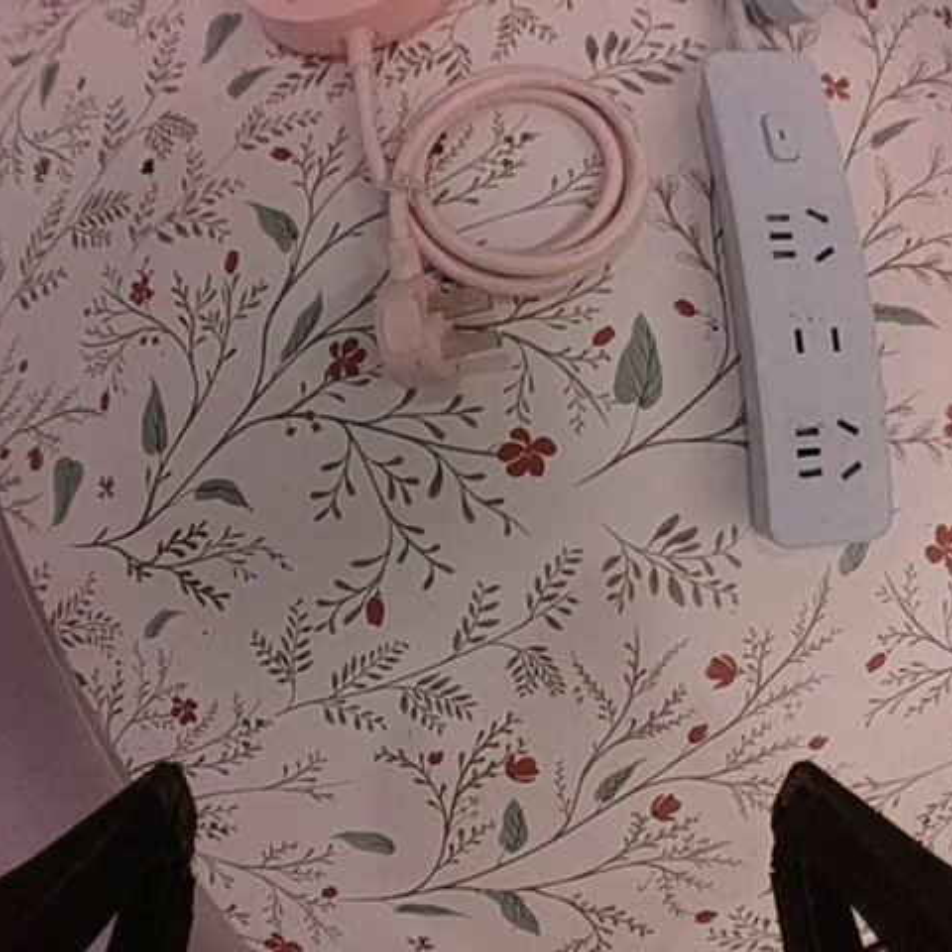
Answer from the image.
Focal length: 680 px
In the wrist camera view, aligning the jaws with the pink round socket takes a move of 69 mm left and 151 mm up.
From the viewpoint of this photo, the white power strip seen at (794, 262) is 194 mm away.
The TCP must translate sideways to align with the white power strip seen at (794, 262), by 99 mm right.
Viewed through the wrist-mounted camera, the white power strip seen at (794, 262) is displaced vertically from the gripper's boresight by 64 mm up.
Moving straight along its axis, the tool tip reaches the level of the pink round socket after 219 mm.
